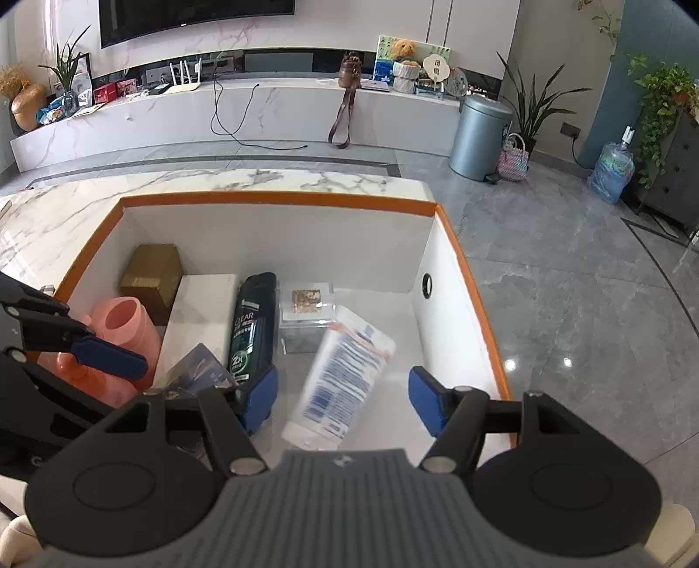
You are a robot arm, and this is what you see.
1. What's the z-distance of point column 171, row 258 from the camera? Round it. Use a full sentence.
Point column 171, row 258 appears at a camera distance of 0.3 metres.
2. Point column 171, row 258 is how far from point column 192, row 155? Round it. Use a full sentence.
The real-world distance between point column 192, row 155 and point column 171, row 258 is approximately 1.5 metres.
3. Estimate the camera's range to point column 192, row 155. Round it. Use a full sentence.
From where the picture was taken, point column 192, row 155 is about 1.4 metres away.
